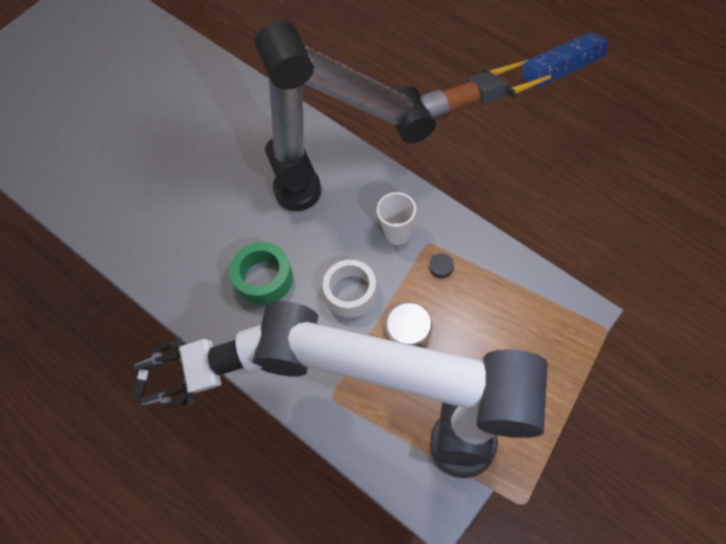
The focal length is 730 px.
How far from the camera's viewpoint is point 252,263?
1.448m

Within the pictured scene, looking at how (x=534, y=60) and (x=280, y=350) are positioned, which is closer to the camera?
(x=280, y=350)

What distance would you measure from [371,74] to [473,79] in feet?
3.860

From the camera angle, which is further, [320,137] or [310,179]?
[320,137]

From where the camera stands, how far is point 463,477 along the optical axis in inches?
48.66

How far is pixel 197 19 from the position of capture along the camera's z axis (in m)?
2.720

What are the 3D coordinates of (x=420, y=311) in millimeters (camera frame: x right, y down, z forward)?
(106, 72, 1348)

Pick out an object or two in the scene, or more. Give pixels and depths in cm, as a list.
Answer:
- cap (441, 265): 140.6 cm
- box (565, 58): 145.1 cm
- can (410, 324): 133.8 cm
- cup (396, 214): 144.6 cm

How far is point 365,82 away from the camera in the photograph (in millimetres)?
1274

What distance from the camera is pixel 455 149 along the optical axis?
2.392 m

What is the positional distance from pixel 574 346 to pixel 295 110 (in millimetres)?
655

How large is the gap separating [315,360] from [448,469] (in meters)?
0.312

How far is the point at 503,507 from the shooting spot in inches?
74.45

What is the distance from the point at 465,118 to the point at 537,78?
1.006m

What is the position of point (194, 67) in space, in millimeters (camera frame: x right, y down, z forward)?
(-381, -464, 1690)

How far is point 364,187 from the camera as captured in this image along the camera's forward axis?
4.976 ft

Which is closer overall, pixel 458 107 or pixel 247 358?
pixel 247 358

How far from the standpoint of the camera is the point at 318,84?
1220 millimetres
